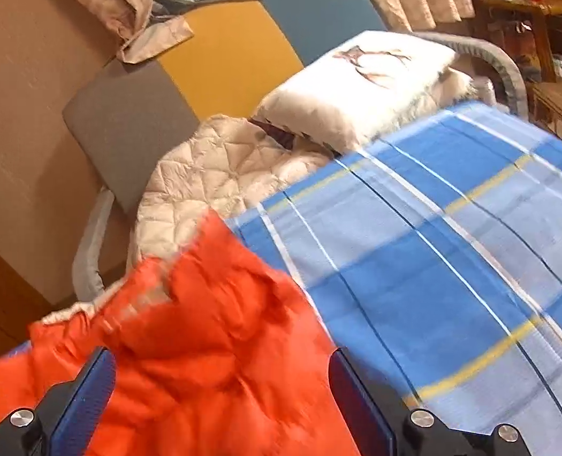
The spot at (494,293) is at a depth of 23.9 cm.
In this image, the depth of the spot at (484,259) is roughly 26.8 cm.
The z-distance from the camera to the plaid bedspread at (491,284) is 24.6 cm.
The z-distance from the camera to the spot at (481,357) is 20.5 cm.
The scene depth at the spot at (5,98) is 98.0 cm.
